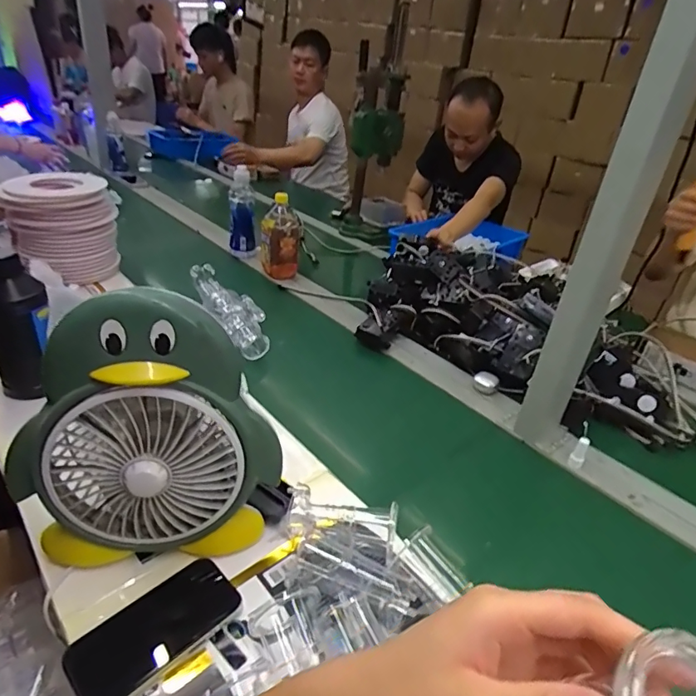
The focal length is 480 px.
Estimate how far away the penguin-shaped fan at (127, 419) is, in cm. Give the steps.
Endpoints: (5, 459), (282, 459)
Actual size ≈ 27.9 cm
Size in the image = 282 - 5 = 277 px
Distance from the camera = focal length × actual size / size in the image = 480 × 27.9 / 277 = 48.3 cm
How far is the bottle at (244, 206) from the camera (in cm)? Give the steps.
Endpoints: (242, 165), (243, 258)
Actual size ≈ 25.2 cm
Size in the image = √((243 - 242)² + (258 - 165)²) = 93 px
Distance from the camera = focal length × actual size / size in the image = 480 × 25.2 / 93 = 130.1 cm
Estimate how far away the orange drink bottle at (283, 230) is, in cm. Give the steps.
Endpoints: (282, 191), (279, 280)
Actual size ≈ 22.1 cm
Size in the image = √((282 - 279)² + (280 - 191)²) = 89 px
Distance from the camera = focal length × actual size / size in the image = 480 × 22.1 / 89 = 119.2 cm
